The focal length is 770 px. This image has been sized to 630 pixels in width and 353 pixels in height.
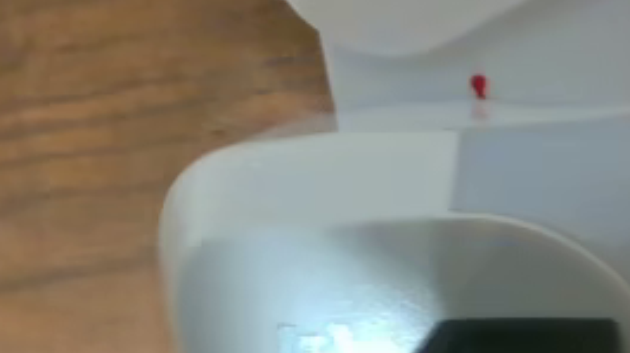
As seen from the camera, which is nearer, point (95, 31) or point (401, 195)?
point (401, 195)

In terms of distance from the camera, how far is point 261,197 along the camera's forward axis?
80 millimetres

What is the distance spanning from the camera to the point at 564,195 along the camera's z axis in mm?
67

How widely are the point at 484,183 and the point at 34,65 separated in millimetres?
119

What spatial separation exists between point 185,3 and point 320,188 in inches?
3.01

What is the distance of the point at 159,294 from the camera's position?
0.537 ft

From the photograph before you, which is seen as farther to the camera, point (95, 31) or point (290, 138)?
point (95, 31)

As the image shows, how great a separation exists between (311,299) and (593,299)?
0.088ft

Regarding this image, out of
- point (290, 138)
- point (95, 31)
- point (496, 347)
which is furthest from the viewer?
point (95, 31)

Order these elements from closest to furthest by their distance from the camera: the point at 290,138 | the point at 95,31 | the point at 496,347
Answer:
the point at 496,347, the point at 290,138, the point at 95,31

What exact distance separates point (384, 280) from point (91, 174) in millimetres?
106

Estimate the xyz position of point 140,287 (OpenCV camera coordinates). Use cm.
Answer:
(-3.7, 2.4, 16.5)

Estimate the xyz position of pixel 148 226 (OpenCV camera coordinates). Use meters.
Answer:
(-0.034, 0.010, 0.160)

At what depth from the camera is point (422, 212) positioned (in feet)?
0.23

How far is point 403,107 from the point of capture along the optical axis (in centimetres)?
10.0

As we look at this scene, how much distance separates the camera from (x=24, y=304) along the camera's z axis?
182mm

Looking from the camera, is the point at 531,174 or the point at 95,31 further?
the point at 95,31

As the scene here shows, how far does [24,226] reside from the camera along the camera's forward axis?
0.574 feet

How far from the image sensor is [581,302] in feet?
0.21

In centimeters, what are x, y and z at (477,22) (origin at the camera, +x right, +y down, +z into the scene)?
(2.0, -1.8, 9.2)

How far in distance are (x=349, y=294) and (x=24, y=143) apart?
116 millimetres

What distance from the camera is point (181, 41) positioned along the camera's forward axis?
144mm

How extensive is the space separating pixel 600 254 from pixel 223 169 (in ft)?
0.13
